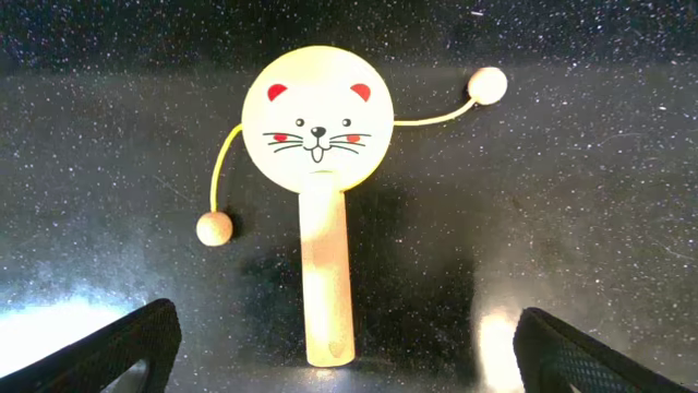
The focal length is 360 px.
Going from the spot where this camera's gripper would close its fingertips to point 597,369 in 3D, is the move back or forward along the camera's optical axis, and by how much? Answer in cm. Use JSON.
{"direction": "back", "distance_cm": 3.1}

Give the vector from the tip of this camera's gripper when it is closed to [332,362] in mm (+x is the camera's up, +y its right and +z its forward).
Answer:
(-18, -5, 8)

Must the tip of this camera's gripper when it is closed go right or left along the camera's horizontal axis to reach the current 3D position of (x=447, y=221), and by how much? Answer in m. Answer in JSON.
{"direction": "right", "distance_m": 0.034}

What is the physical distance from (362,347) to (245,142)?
0.263 ft

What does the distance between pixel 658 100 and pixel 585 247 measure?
56mm

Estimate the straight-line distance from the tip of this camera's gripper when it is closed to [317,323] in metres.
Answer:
0.015

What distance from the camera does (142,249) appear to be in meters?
0.128

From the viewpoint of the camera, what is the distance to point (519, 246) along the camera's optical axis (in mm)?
121

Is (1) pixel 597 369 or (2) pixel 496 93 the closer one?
(1) pixel 597 369

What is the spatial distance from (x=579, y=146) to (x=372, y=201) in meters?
0.073

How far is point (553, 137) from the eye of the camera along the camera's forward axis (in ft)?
0.400

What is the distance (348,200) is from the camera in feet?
0.409

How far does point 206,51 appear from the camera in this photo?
0.423 feet

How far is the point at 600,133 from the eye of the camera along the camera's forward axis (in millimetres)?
121

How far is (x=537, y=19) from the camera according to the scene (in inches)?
4.85

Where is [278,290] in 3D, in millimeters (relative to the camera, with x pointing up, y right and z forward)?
(-32, -24, 125)

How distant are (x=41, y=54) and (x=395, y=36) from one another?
13.1 centimetres

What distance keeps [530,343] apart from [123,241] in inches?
5.31

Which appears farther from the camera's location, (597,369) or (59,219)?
(59,219)

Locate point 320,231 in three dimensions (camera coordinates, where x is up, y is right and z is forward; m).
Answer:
(-0.010, -0.008, 0.111)

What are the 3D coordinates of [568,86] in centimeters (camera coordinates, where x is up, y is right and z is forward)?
(3.9, 7.6, 12.2)

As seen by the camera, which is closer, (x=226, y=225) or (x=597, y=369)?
(x=597, y=369)

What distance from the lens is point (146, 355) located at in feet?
0.265

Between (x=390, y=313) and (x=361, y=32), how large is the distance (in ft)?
0.325

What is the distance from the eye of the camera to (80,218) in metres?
0.130
